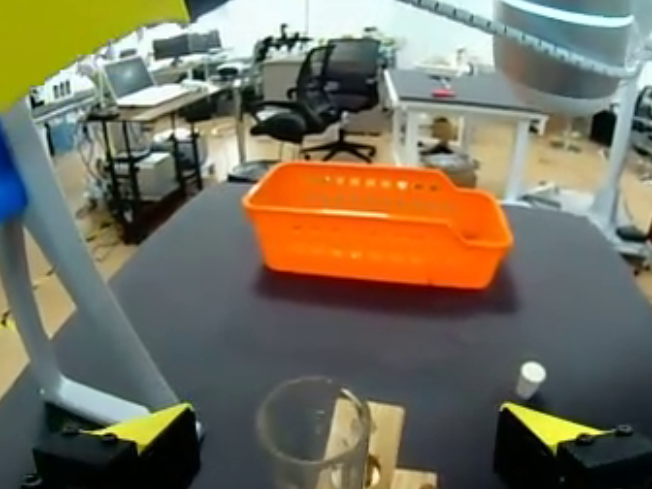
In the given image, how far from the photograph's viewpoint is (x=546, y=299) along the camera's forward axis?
42.4cm

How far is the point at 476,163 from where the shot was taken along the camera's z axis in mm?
2231

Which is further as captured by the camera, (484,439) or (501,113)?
(501,113)

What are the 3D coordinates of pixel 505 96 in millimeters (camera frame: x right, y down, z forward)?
(886, -751, 1825)

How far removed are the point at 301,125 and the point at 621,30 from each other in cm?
198.6

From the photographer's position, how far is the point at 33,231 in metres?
0.185

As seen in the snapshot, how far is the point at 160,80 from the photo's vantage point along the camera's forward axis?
15.542 ft

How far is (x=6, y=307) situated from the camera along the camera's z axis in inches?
63.33

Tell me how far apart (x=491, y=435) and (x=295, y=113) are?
212.2 centimetres

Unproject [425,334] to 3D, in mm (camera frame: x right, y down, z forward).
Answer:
(97, 87, 384)

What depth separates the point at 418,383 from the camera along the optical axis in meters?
0.331

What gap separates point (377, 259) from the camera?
0.442 meters

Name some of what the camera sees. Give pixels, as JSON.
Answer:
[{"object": "clear test tube", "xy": [313, 468]}]

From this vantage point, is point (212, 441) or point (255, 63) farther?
point (255, 63)

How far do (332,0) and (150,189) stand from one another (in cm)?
354.3

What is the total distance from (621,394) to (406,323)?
9.07 inches

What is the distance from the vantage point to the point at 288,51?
407.1 centimetres
